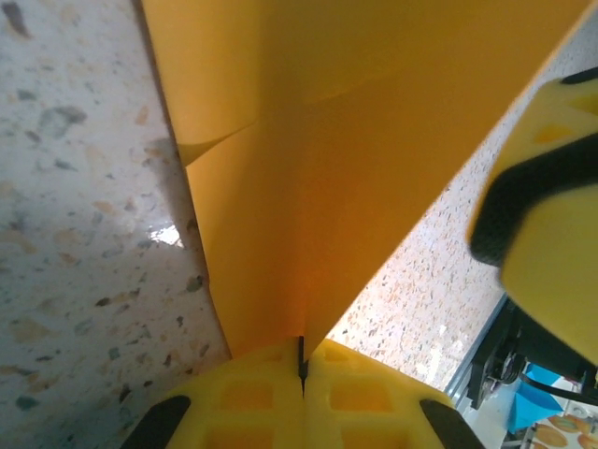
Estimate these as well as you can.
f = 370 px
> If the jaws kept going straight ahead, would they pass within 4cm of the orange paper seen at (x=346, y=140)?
no
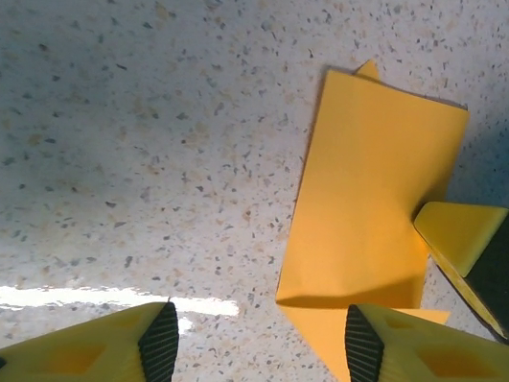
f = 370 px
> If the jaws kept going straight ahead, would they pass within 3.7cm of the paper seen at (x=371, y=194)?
no
